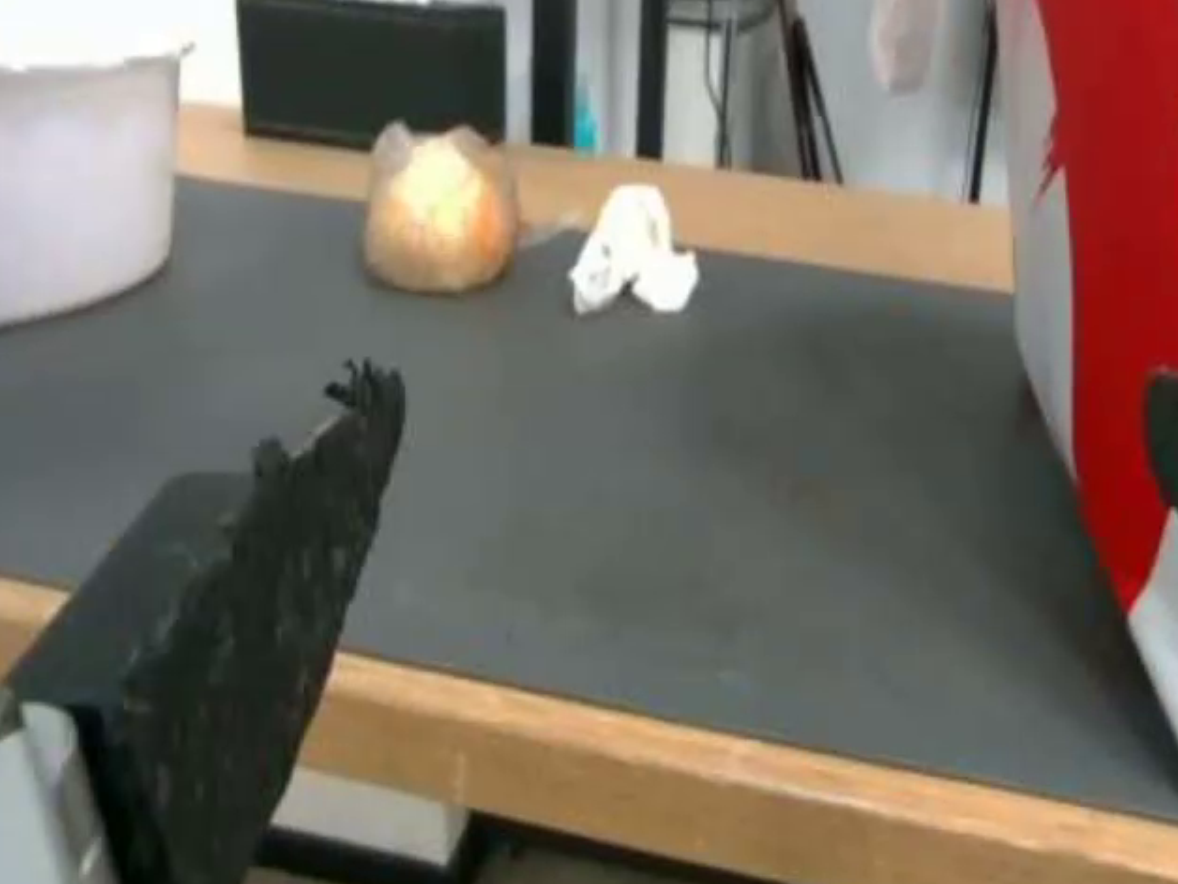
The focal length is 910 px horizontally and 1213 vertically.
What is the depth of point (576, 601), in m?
0.29
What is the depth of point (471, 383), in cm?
41.0
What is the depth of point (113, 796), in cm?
7.3
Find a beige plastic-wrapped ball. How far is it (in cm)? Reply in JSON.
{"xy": [443, 220], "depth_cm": 49.1}
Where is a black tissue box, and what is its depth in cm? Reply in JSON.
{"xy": [331, 66], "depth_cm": 81.5}
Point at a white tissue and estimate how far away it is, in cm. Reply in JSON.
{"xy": [631, 254], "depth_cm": 51.8}
